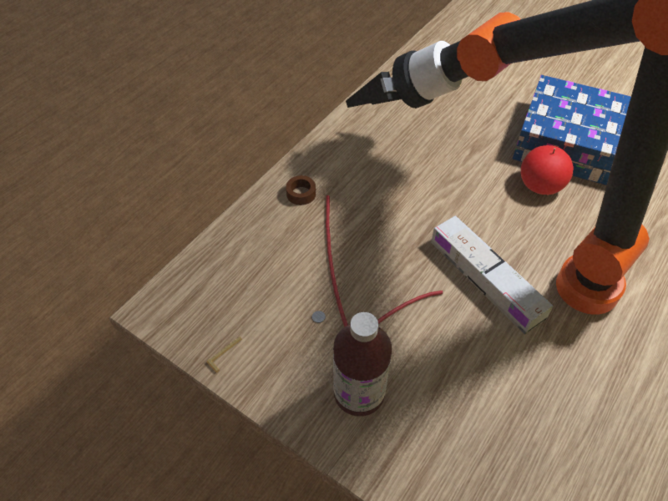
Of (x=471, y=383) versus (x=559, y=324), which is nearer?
(x=471, y=383)

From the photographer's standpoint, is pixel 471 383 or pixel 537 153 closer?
pixel 471 383

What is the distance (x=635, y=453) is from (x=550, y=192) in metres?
0.412

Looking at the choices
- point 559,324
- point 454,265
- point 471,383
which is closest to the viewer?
point 471,383

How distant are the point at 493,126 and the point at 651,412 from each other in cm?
55.7

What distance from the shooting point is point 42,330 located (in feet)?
6.056

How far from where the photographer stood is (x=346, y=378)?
0.705 metres

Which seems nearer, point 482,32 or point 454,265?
point 482,32

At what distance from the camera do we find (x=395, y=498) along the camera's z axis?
0.718 meters

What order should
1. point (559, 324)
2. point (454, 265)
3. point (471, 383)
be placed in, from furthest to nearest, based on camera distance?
point (454, 265)
point (559, 324)
point (471, 383)

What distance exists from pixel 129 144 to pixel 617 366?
199.7 centimetres

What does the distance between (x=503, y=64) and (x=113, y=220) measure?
64.15 inches

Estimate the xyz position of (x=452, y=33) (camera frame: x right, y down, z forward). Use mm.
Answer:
(249, -456, 1289)

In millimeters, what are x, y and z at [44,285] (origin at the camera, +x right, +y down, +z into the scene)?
(-919, 113, 1944)

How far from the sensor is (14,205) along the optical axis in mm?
2150

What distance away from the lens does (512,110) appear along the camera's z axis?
1.139 metres

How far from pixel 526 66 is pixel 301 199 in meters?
0.571

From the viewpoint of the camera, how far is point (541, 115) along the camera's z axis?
1.028 m

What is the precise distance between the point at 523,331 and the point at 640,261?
0.237 m

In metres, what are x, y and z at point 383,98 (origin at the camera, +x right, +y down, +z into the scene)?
(0.075, -0.229, 0.921)

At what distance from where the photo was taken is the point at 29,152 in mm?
2314

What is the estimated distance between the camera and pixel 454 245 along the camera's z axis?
0.898 meters

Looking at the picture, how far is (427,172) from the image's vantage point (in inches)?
41.00
